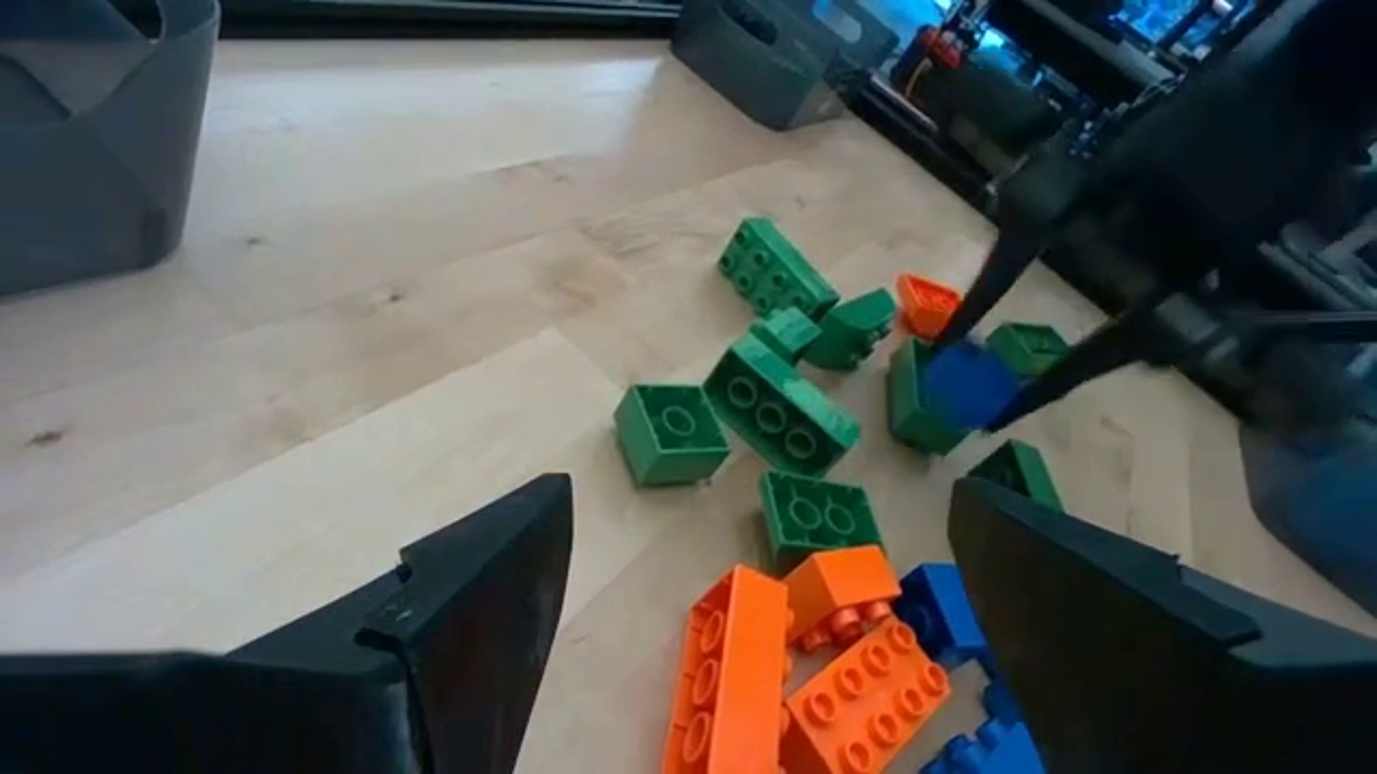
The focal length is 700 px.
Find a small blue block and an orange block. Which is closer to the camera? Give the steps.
Small blue block: at (969, 379), depth ≈ 27.8 cm
Orange block: at (734, 663), depth ≈ 19.2 cm
Depths: 19.2 < 27.8
Closer: orange block
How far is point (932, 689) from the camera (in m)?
0.23
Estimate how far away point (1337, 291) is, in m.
0.96
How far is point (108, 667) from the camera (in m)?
0.04
